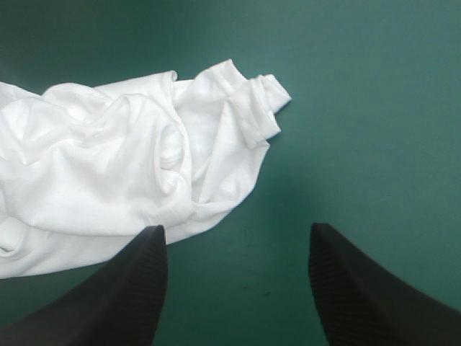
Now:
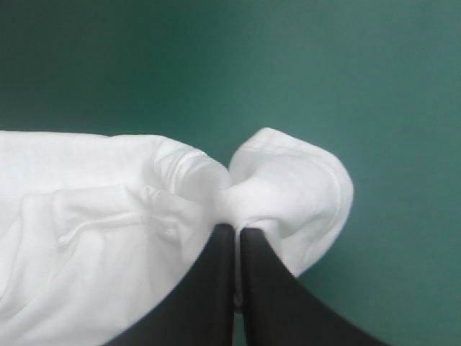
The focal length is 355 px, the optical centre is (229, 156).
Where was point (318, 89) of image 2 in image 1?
out of view
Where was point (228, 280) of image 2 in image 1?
on the gripper
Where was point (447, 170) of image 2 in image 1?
out of view
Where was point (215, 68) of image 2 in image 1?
out of view
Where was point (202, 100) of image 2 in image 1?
out of view
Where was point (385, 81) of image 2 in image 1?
out of view
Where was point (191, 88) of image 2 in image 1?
out of view
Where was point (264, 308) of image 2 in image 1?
on the gripper
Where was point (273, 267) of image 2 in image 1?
on the gripper
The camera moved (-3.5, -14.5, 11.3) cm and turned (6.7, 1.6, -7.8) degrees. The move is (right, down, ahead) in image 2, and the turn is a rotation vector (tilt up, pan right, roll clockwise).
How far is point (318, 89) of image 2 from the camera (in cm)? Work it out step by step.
In image 1: out of view, so can't triangulate
Depth ≈ 22.5 cm
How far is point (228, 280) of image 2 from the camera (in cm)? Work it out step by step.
In image 1: it moves with the camera, so can't triangulate
Depth ≈ 8.7 cm
